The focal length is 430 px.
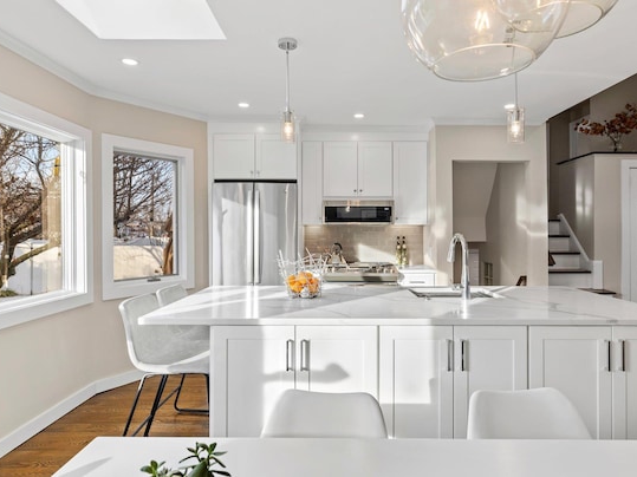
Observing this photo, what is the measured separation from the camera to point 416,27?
1040 millimetres

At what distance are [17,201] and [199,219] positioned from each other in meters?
1.68

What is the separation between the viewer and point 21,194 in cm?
308

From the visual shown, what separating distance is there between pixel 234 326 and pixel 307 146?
3.20 metres

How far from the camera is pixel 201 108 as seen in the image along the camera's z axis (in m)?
4.24

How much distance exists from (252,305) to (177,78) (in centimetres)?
205

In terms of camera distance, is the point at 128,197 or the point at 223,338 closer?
the point at 223,338

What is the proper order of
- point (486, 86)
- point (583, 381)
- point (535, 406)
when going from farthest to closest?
point (486, 86), point (583, 381), point (535, 406)

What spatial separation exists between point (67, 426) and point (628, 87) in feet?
23.1

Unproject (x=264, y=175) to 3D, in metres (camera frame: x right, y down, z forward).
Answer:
(-0.58, -0.68, 4.60)

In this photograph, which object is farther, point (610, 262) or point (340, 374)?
point (610, 262)

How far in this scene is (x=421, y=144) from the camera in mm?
4911

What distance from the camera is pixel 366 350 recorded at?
6.82 ft

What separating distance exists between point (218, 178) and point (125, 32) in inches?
77.5

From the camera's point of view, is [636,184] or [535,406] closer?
[535,406]

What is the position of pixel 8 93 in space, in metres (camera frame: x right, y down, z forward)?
(-1.93, -0.91, 2.78)

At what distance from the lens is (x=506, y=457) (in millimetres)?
989

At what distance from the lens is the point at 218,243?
4.41 m

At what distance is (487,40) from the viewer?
40.1 inches

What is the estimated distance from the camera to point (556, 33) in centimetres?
99

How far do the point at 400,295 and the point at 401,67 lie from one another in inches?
66.8

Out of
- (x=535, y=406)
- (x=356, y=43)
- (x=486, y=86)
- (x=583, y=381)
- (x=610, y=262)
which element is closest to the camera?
(x=535, y=406)

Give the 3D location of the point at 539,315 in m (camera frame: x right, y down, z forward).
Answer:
(1.09, 0.38, 2.05)
